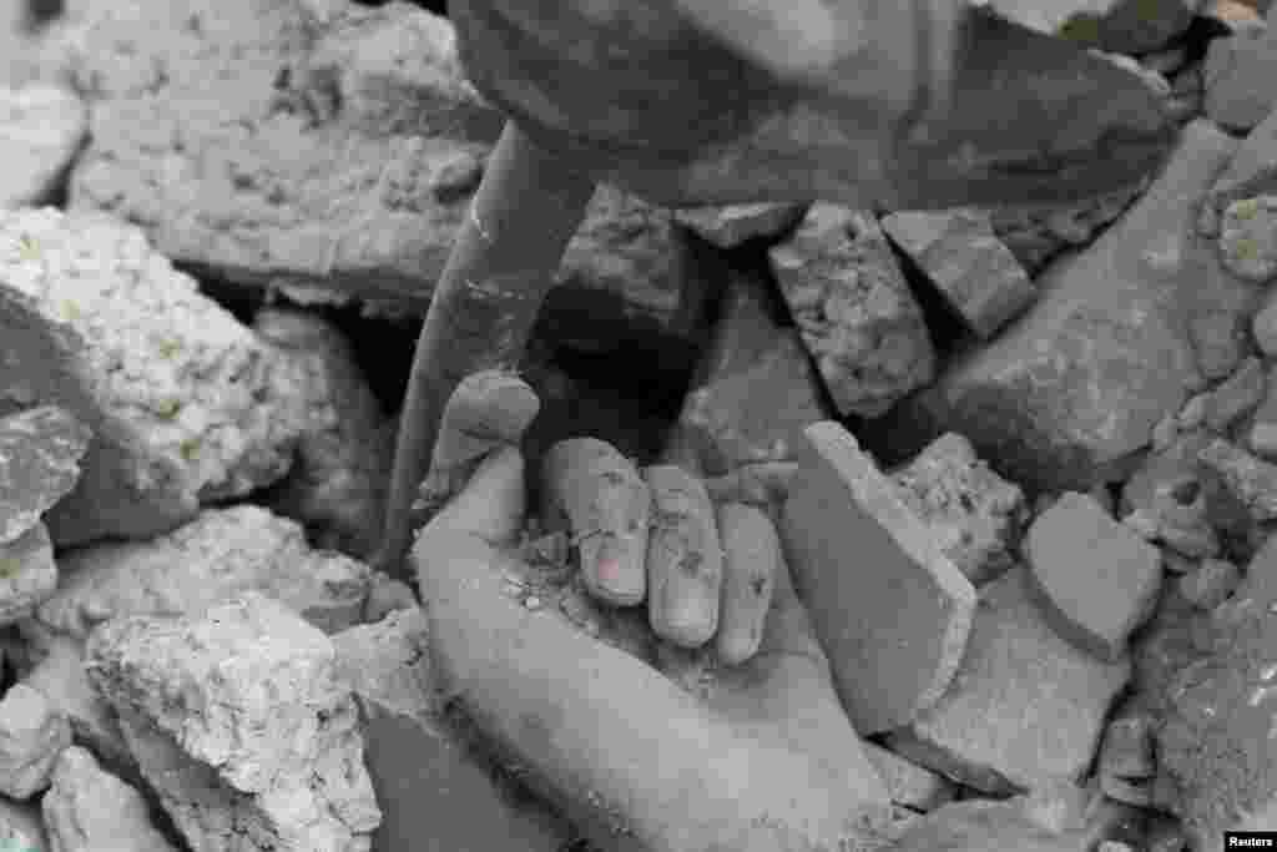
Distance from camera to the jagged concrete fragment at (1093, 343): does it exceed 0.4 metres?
Yep

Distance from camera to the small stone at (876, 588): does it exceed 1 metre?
Nope

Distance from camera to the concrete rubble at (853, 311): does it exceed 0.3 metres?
Yep

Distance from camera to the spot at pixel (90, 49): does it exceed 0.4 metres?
Yep

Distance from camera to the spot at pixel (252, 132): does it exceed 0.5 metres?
Yep

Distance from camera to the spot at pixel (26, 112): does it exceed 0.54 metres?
Yep

